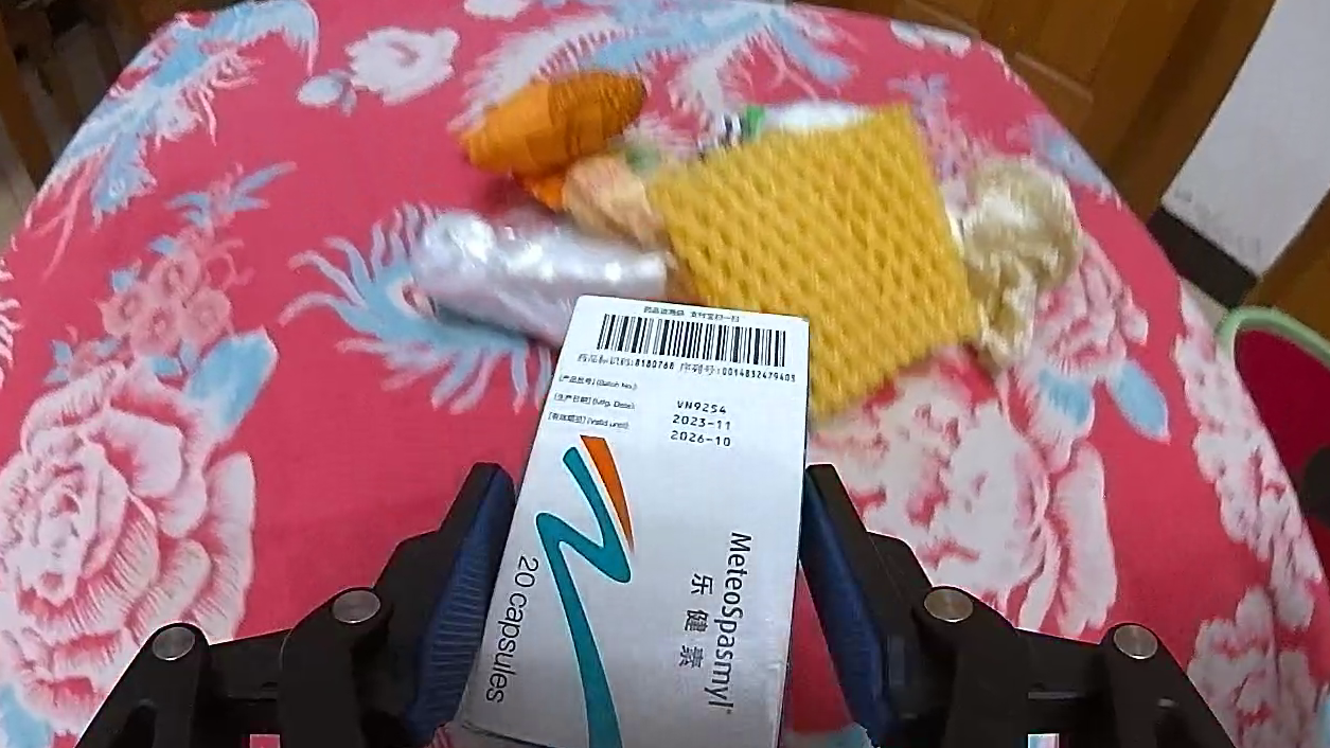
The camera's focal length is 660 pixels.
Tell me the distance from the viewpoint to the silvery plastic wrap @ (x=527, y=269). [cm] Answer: approximately 17.2 cm
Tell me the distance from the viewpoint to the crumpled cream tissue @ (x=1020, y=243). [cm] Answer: approximately 19.2 cm
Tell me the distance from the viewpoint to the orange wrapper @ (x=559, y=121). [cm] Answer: approximately 19.8 cm
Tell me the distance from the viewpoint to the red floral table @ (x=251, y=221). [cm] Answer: approximately 20.8 cm
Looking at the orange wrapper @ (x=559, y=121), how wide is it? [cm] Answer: approximately 4.6 cm
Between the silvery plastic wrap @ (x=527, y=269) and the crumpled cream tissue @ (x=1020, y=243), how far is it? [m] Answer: approximately 0.156 m
